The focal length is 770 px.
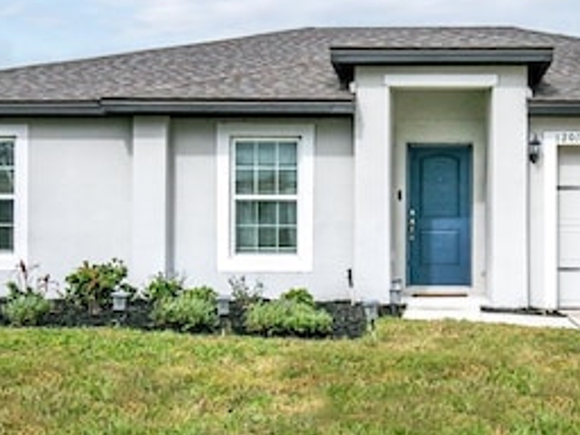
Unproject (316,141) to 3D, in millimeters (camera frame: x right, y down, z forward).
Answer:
(413, -1098, 11216)

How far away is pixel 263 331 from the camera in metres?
8.79

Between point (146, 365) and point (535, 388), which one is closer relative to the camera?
point (535, 388)

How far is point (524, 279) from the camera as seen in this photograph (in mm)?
10292

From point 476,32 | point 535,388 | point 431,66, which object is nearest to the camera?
point 535,388

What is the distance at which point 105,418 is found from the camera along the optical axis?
5289mm

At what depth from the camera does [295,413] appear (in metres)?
5.20

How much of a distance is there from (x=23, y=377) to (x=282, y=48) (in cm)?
936

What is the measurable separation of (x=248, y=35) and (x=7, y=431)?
1219cm

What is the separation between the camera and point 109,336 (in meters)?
8.43

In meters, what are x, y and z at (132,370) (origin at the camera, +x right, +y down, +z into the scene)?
(-1.27, 1.27, 6.67)

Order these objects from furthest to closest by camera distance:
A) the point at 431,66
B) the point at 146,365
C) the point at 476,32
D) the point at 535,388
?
the point at 476,32 → the point at 431,66 → the point at 146,365 → the point at 535,388

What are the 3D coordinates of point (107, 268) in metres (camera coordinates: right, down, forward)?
(-2.41, 0.70, 11.04)

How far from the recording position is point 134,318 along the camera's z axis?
10091 millimetres

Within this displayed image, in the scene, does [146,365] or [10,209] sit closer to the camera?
[146,365]

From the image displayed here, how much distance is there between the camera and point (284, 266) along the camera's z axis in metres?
11.3

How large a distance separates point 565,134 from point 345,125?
10.4ft

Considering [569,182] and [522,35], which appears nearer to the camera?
[569,182]

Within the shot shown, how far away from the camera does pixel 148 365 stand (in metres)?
6.83

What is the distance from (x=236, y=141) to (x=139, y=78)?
231 centimetres

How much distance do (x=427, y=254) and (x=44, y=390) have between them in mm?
7053

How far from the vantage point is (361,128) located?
10.8m

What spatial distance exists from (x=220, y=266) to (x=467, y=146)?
416cm
